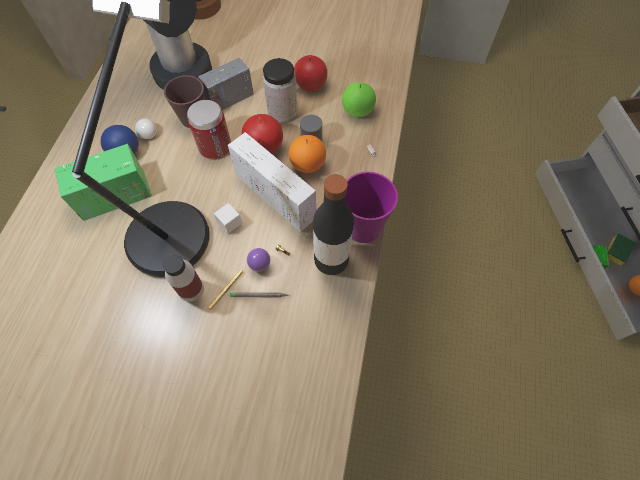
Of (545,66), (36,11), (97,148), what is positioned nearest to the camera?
(97,148)

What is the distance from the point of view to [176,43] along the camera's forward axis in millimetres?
883

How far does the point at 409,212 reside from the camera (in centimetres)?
166.9

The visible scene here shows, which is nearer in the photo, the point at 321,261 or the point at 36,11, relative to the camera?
the point at 321,261

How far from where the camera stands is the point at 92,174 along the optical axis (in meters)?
0.77

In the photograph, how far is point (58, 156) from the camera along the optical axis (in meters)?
0.89

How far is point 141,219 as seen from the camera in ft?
2.23

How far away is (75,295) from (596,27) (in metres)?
2.45

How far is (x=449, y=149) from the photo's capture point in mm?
1802

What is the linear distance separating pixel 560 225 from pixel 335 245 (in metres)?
1.28

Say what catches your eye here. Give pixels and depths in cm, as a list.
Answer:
- ball (258,259): 74.3 cm
- bottle (183,278): 68.0 cm

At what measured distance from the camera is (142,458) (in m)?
0.64

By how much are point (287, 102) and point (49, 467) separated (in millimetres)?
708

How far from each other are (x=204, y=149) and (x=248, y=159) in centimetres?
13.2

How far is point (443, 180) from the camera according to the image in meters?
1.73

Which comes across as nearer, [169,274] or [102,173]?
[169,274]

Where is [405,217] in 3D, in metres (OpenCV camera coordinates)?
(0.313, -0.082, 1.659)

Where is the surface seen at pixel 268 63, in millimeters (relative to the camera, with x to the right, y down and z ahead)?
(-96, -328, 841)
